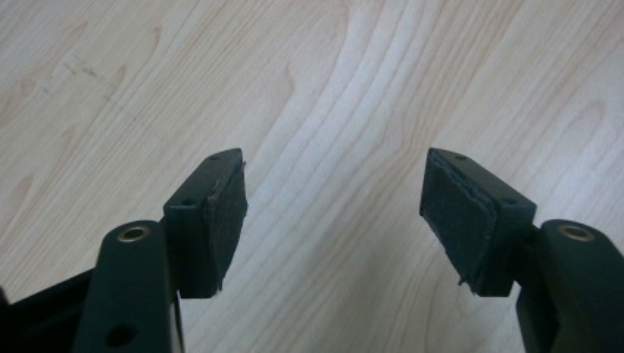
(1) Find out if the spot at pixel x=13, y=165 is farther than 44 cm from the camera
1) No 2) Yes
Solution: 1
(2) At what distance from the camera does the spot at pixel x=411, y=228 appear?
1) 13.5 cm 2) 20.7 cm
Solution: 1
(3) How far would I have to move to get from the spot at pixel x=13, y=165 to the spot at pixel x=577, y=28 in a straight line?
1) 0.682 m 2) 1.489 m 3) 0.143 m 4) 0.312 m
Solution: 4
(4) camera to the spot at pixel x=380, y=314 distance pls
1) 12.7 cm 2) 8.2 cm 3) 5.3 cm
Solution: 1
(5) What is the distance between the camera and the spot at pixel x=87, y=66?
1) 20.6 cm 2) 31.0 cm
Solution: 1
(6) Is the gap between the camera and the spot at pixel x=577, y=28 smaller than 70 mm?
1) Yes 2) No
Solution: 2
